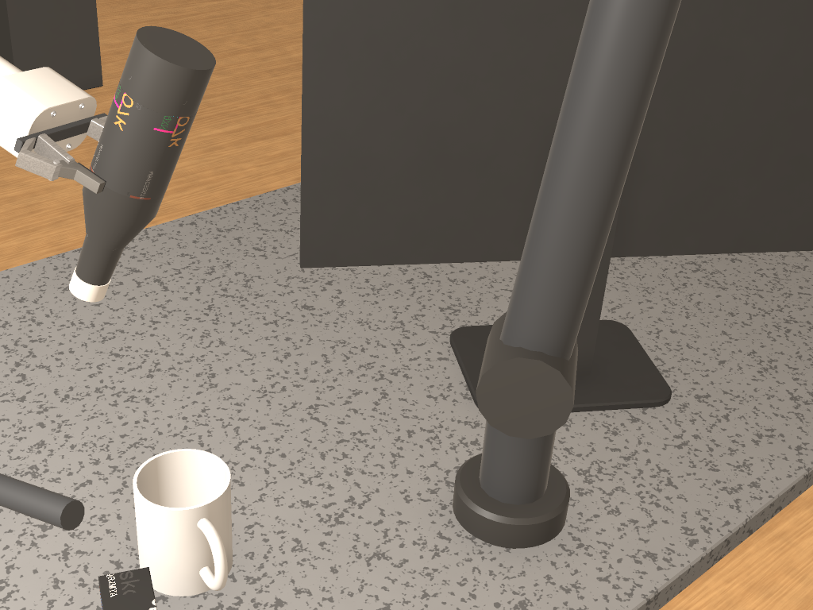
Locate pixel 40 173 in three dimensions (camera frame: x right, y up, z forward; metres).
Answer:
(-0.272, 0.098, 0.802)

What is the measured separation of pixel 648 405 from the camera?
3.788ft

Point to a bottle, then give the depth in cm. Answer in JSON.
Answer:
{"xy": [139, 148], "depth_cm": 80.0}

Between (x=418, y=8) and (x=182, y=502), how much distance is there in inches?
19.04

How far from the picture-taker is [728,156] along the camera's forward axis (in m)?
1.112

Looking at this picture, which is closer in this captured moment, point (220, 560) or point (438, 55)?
point (220, 560)

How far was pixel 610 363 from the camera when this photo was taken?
47.72 inches

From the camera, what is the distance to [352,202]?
3.475 feet

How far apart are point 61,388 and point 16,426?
0.074 meters

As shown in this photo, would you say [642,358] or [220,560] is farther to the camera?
[642,358]

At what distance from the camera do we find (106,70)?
13.281 ft

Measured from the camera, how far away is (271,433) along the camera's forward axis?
3.542 feet

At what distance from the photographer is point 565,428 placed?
1.117 metres

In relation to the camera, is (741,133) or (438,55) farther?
(741,133)

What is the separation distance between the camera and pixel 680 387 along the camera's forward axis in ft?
3.928

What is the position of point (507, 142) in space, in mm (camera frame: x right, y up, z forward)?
(99, 159, 1057)

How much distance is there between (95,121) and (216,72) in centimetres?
334.2

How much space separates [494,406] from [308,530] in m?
0.210
